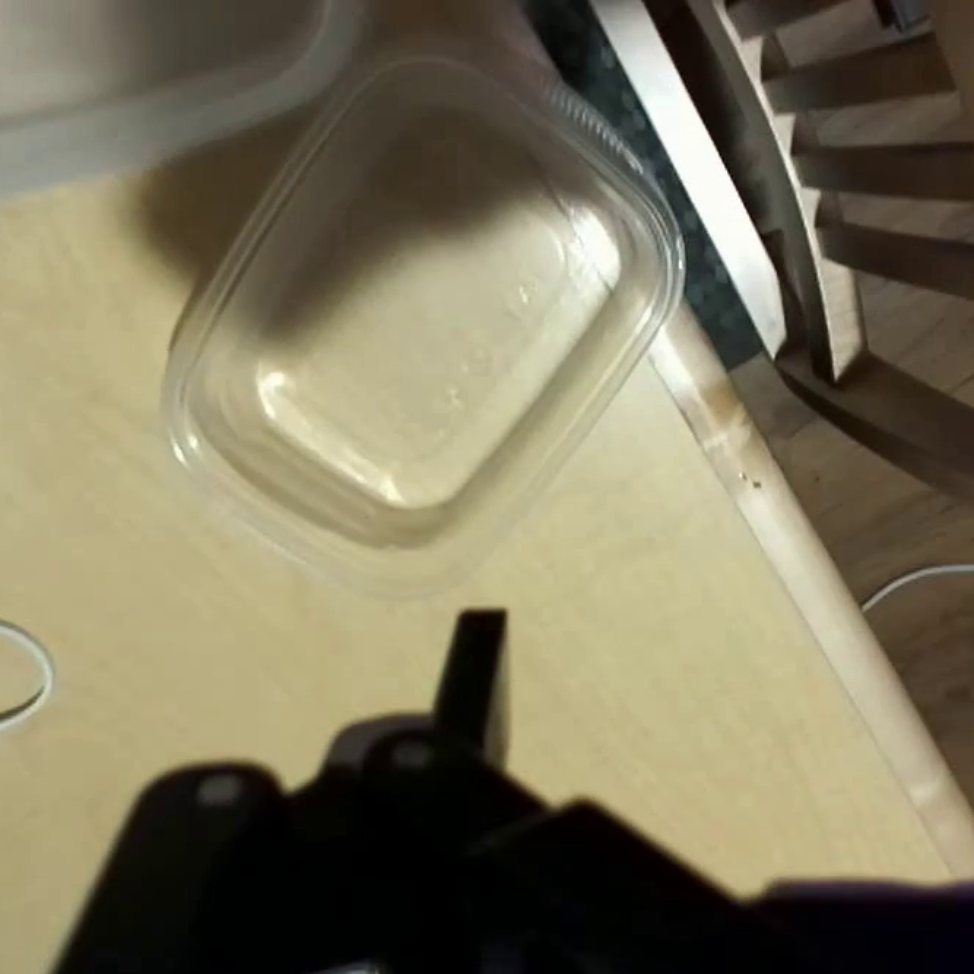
Estimate the camera's range to the solo bowl at (427, 314). (Unit: m) Return JSON.
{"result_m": 0.470}
Edge to edge, how wide is the solo bowl at (427, 314) in m? Return JSON.
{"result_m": 0.169}
